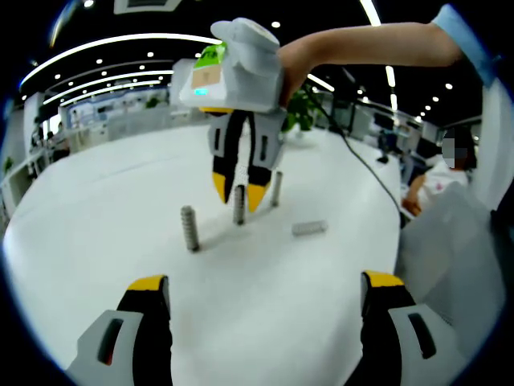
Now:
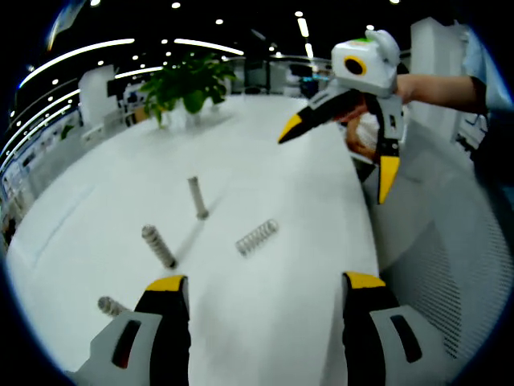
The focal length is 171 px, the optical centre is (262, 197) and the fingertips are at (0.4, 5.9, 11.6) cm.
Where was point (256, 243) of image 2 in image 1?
[307, 233]
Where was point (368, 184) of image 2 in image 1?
[404, 230]
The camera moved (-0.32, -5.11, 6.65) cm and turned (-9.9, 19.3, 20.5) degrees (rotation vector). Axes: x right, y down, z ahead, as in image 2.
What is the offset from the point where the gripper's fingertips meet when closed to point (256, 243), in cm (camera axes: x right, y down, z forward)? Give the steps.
In image 1: (307, 233)
Lens distortion: small
Without the rotation = (307, 233) rotated by (9.9, -19.3, -20.5) degrees = (253, 195)
Shift in y = 195 − 243 = -48 px
Pixels from centre = 195 − 197 = -2 px
Depth = (focal length × move down − pixels from centre × move ahead) / shift = (171 × (-5.11) − (-2) × 6.65) / (-48) = (-873.81 − (-13.3)) / (-48) = -860.51 / (-48) = 17.9 cm
Right of the camera = (x − centre x) × depth / focal length = (256 − 262) × 17.9 / 171 = -0.6 cm
Down from the camera = (y − centre y) × depth / focal length = (243 − 197) × 17.9 / 171 = 4.8 cm
Offset = (right, down, depth) − fingertips = (-0.6, 4.8, 17.9) − (0.4, 5.9, 11.6) = (-1.0, -1.1, 6.3) cm
Between the fingers? no
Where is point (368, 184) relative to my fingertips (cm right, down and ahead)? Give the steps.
In image 1: (404, 230)
Lens distortion: too large to triangulate
Depth by eye ≈ 26.4 cm
Right of the camera ≈ 19.1 cm
Down from the camera ≈ -2.2 cm
Offset = (right, down, depth) − fingertips = (19.1, -2.2, 26.4) − (0.4, 5.9, 11.6) = (18.7, -8.1, 14.8) cm
Between the fingers? no
